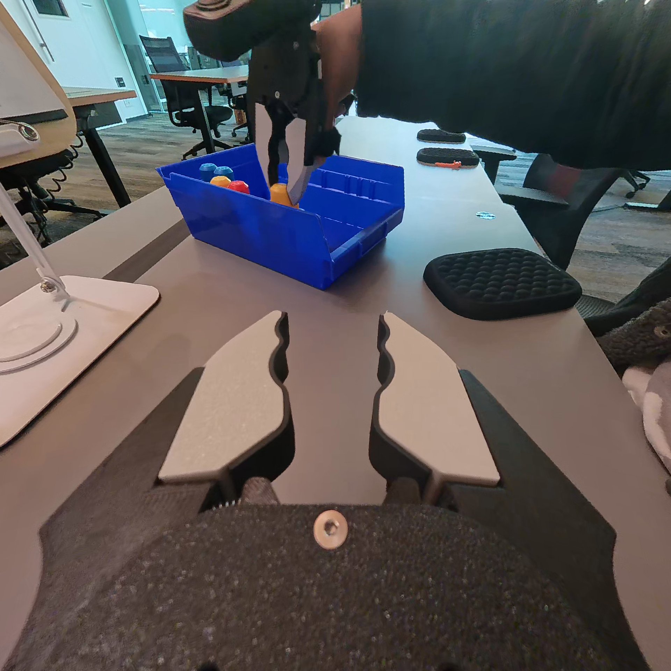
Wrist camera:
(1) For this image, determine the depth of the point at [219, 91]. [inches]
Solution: I'd estimate 106.0in.
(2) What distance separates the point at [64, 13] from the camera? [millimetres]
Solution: I'd say 3685mm.
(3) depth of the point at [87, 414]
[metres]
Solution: Looks like 0.237m.
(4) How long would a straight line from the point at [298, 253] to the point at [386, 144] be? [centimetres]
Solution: 91.1cm or so.
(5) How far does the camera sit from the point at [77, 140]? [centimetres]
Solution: Approximately 377.9cm.
